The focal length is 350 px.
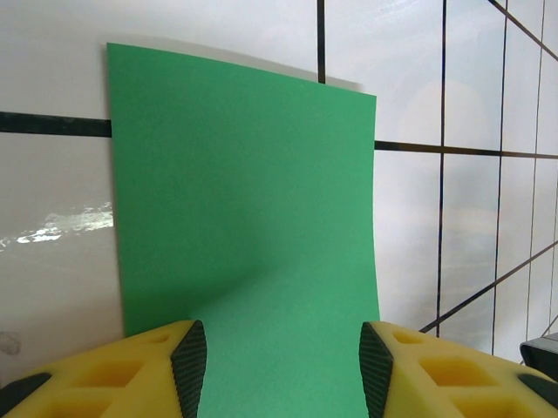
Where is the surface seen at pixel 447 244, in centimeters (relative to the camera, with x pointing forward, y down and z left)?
(20.4, 2.0, -10.1)

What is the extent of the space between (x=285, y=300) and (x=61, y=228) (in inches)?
2.83

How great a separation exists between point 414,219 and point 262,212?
0.326ft

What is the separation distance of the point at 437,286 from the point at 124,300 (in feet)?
0.571

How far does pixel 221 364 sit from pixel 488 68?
0.820ft

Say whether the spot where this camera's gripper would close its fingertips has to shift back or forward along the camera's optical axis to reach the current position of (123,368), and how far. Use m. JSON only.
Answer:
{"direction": "back", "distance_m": 0.022}

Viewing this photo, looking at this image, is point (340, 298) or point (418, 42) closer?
point (340, 298)

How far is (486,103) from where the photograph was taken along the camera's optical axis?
0.232 m

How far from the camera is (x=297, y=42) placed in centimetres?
11.6

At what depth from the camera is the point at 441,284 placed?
202mm

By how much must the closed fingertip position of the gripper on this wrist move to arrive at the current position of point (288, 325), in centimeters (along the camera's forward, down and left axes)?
(2.6, 0.6, -0.2)

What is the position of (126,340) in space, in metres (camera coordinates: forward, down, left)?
(0.078, 0.029, 0.034)

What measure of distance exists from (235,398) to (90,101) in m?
0.093

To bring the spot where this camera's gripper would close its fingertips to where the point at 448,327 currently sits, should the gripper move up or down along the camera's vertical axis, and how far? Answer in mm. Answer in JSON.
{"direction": "down", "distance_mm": 39}

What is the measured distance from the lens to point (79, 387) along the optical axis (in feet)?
0.198

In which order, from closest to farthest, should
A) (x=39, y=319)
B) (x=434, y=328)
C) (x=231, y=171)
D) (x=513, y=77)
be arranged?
(x=39, y=319)
(x=231, y=171)
(x=434, y=328)
(x=513, y=77)

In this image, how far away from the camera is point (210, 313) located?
0.327 ft

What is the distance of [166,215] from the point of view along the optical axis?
0.294ft

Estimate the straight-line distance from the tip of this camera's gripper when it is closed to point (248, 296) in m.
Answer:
0.019

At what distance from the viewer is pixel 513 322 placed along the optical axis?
306mm

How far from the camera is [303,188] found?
121mm

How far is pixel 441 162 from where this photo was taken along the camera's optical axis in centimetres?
19.2

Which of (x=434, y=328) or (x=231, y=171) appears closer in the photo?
(x=231, y=171)

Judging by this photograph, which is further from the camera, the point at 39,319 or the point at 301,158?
the point at 301,158

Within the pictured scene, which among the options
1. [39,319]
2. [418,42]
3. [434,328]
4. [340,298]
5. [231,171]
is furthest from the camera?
[434,328]

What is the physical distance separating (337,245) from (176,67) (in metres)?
0.084

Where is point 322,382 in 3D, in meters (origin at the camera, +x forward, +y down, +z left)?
(0.134, 0.067, -0.017)
